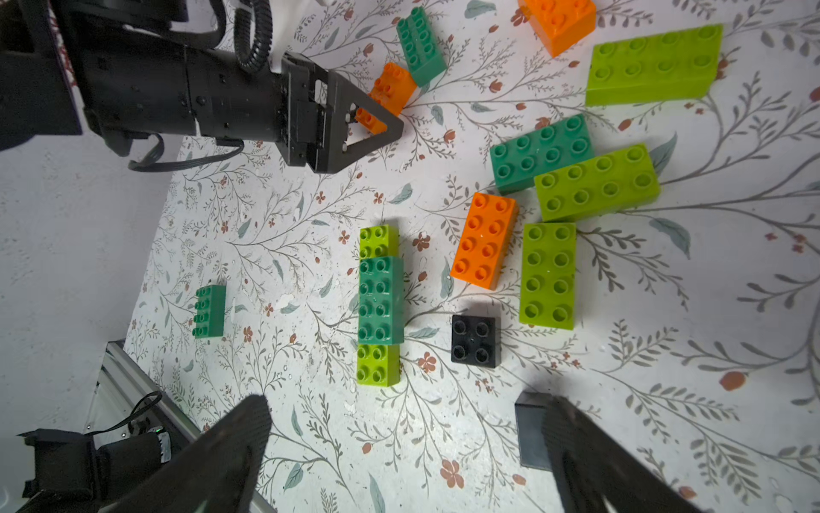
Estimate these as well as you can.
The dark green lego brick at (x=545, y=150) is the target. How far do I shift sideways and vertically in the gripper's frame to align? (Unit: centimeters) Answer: right 9.6 centimeters; up 5.7 centimeters
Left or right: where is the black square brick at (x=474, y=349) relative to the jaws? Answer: right
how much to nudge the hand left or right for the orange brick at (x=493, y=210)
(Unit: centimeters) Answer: right 6.3 centimeters
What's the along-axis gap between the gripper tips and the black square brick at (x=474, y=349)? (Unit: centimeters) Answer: 9.0 centimeters
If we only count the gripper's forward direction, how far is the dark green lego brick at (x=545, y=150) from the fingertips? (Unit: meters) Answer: 0.149 meters
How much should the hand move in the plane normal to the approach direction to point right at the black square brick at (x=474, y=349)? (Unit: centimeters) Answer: right 4.6 centimeters; down 6.0 centimeters
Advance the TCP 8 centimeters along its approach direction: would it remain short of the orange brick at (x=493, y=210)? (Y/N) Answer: Y
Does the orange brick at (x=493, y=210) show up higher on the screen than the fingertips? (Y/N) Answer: Y
